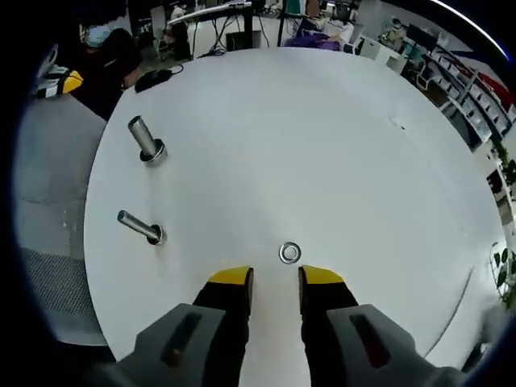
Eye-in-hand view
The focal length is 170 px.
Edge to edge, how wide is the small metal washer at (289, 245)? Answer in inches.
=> 0.8 in
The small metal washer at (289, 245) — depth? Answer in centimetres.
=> 14.8 cm
